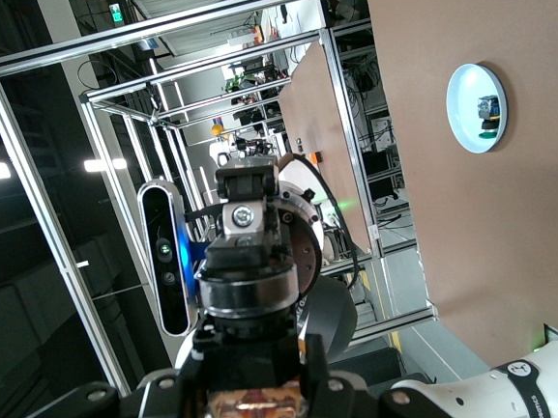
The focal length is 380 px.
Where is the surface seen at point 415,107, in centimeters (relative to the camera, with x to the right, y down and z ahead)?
(38.4, -28.6, 105.0)

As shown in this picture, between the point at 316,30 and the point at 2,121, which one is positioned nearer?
the point at 2,121

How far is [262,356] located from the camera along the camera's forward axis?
127mm

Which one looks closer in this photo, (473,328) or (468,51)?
(468,51)

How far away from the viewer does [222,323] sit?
13.2 cm

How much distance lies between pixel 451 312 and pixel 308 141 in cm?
203.0

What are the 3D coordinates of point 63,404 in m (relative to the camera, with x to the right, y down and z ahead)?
(-0.059, 0.054, 0.102)

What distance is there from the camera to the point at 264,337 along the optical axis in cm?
13.1

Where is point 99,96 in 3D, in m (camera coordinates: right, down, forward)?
(-0.852, -0.536, 1.796)

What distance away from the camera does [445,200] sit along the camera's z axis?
1.028 metres

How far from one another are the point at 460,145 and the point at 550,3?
366 mm

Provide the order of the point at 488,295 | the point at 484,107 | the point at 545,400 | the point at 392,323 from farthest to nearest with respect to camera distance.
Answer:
the point at 392,323 > the point at 488,295 > the point at 484,107 > the point at 545,400

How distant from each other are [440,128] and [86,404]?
3.287ft

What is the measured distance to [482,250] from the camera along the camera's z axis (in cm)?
90.6

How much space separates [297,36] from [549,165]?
149.0 centimetres

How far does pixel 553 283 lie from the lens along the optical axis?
0.690m

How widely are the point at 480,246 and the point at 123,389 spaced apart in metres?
1.243

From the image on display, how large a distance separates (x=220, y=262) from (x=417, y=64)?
3.294 feet

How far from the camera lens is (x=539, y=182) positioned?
66.3 centimetres

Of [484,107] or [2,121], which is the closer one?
[484,107]

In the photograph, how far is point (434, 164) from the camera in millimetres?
1030

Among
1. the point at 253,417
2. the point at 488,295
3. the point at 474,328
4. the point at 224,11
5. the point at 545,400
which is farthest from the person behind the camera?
the point at 224,11

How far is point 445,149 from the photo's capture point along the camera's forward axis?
95.5 cm
